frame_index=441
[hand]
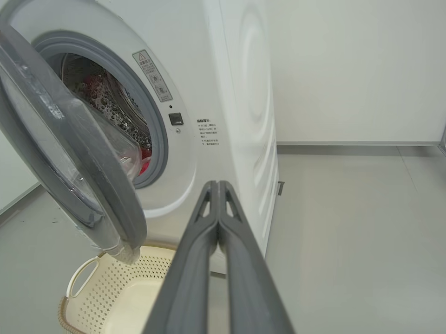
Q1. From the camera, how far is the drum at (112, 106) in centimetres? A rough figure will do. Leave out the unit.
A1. 46

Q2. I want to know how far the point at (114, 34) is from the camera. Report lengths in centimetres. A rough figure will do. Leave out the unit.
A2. 33

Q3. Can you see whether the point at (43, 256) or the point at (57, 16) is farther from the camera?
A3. point at (43, 256)

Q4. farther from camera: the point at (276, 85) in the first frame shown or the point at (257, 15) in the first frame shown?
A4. point at (276, 85) in the first frame shown

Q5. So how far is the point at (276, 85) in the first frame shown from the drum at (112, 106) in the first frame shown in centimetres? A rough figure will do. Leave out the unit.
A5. 63

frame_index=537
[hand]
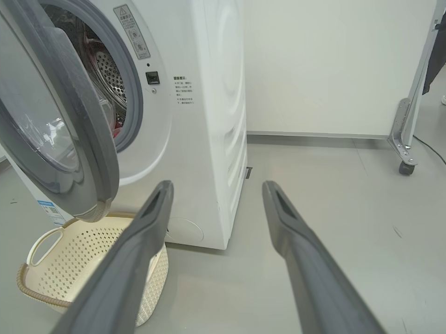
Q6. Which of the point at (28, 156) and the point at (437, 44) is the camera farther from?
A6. point at (437, 44)

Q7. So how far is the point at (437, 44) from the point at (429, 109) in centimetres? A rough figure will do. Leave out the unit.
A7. 59

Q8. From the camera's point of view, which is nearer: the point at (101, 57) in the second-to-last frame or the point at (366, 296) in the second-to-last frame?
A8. point at (101, 57) in the second-to-last frame

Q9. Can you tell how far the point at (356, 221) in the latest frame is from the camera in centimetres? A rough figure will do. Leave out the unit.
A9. 67

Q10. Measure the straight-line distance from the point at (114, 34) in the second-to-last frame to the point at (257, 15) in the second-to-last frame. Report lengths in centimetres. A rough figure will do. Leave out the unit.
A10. 32

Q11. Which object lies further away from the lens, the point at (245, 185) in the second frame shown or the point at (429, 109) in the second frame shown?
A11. point at (429, 109) in the second frame shown

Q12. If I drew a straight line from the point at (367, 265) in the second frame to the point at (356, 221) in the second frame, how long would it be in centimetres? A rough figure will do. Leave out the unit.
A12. 15

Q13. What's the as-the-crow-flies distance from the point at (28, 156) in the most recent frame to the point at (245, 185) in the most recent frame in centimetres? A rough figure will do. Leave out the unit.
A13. 66

